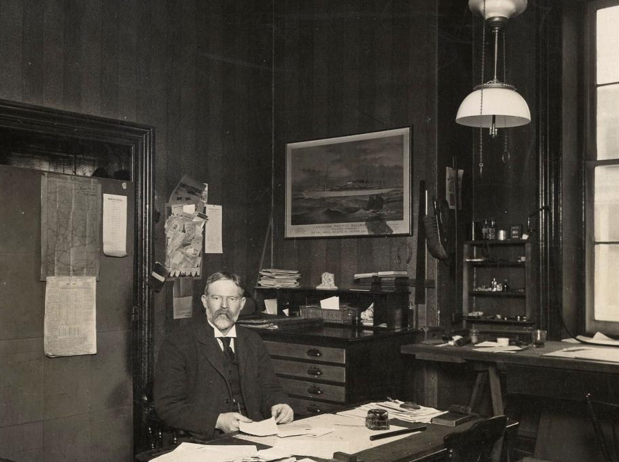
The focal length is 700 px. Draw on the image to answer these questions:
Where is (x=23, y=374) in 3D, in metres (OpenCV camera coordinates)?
(-1.74, 0.87, 4.17)

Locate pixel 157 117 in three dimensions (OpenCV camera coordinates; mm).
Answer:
(-1096, -814, 5103)

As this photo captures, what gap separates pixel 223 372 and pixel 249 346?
20 centimetres

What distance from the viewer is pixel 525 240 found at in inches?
194

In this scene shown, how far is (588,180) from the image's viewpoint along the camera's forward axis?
5166mm

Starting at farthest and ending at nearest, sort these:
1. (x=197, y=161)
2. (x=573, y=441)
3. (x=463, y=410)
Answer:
(x=197, y=161) > (x=573, y=441) > (x=463, y=410)

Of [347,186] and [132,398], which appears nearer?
[132,398]

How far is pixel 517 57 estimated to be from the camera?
532 centimetres

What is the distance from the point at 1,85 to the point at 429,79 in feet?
9.60

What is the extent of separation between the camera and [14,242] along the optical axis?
13.7 feet

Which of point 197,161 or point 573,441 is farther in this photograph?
point 197,161

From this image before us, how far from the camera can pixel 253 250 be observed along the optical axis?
5.86 m

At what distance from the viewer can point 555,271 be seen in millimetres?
5006

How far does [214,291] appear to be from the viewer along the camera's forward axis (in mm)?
3428

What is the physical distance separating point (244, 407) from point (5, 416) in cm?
165

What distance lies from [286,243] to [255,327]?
107 centimetres

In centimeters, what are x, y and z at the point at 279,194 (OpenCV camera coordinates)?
(-26, -30, 603)

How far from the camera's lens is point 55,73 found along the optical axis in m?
4.44

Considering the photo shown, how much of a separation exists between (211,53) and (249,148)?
2.68 ft

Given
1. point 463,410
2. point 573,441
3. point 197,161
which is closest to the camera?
point 463,410

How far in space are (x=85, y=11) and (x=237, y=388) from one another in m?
2.74

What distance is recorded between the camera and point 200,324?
3.48 meters

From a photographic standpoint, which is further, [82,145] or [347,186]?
[347,186]
